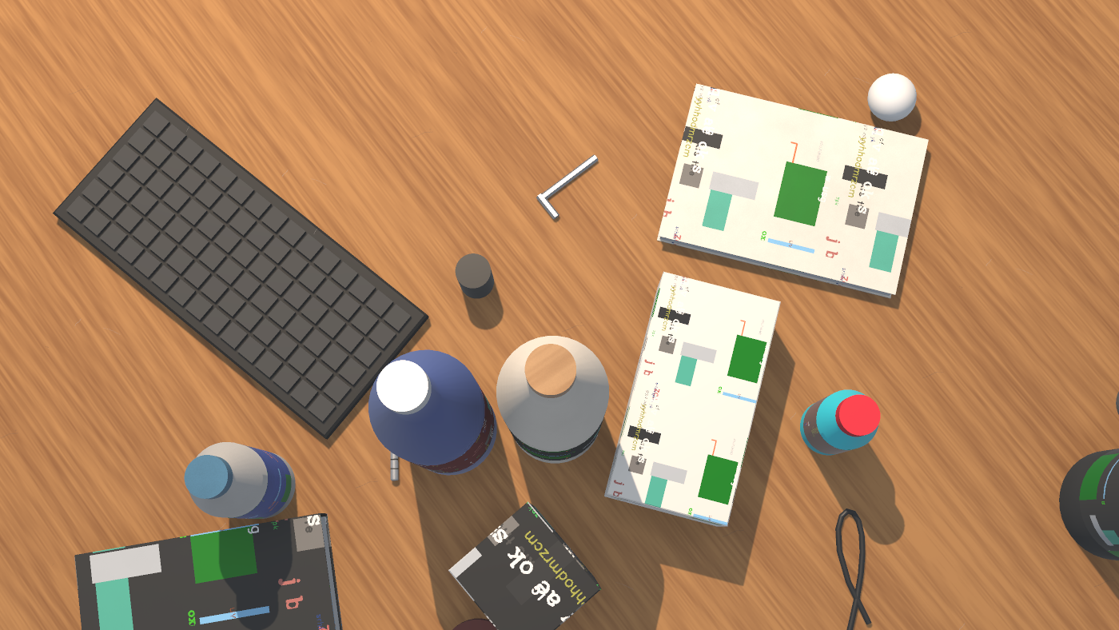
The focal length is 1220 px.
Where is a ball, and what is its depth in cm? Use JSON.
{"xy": [892, 97], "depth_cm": 101.1}
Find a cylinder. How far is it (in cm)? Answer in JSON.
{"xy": [475, 276], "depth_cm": 98.1}
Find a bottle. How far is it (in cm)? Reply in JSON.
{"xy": [840, 422], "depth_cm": 89.3}
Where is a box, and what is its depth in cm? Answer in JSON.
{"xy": [525, 575], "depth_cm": 78.3}
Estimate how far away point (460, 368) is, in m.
0.817
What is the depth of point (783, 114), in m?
1.032
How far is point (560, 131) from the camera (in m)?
1.048
